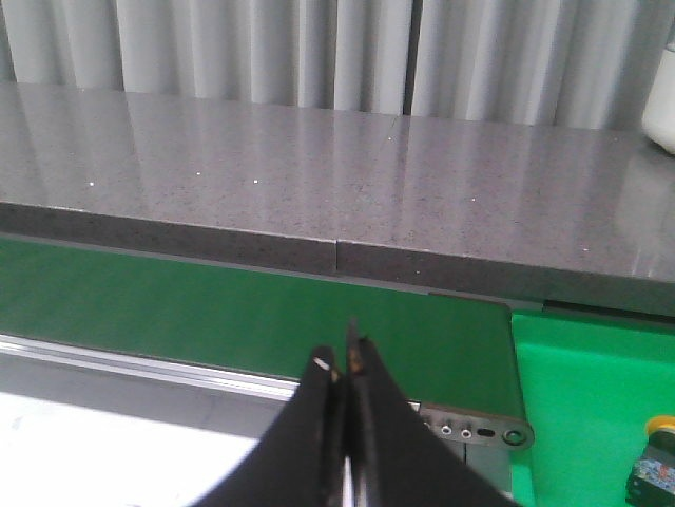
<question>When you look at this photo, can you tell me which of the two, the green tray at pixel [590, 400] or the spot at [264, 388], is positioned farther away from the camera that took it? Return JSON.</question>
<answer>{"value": "green tray at pixel [590, 400]"}</answer>
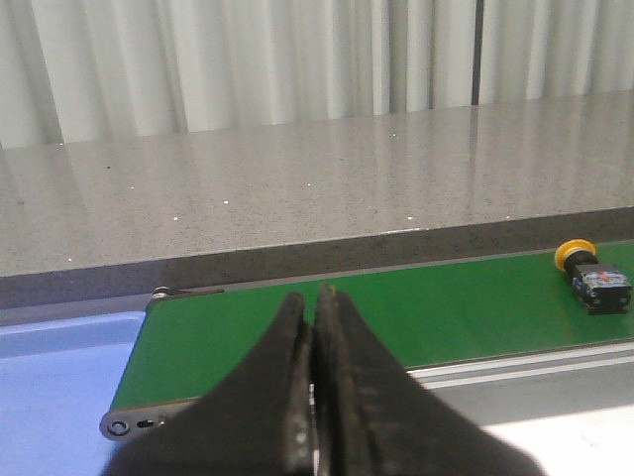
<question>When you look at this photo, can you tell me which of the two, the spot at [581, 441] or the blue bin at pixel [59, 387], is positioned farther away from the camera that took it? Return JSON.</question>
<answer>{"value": "blue bin at pixel [59, 387]"}</answer>
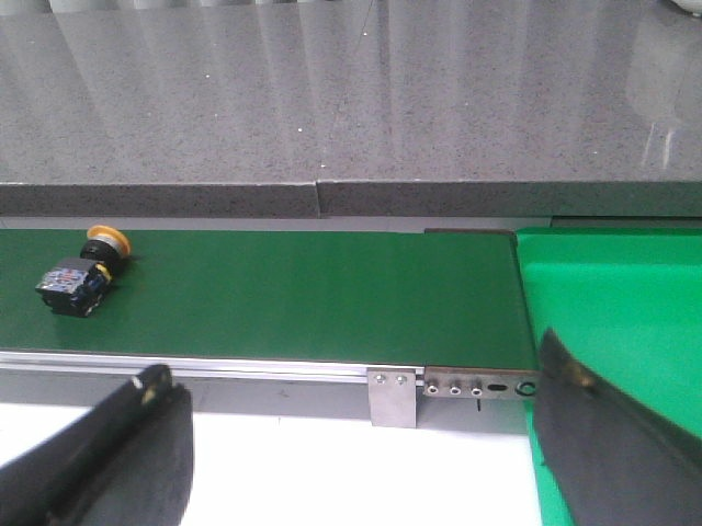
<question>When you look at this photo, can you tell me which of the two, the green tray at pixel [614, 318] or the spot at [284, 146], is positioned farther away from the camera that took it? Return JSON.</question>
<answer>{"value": "spot at [284, 146]"}</answer>
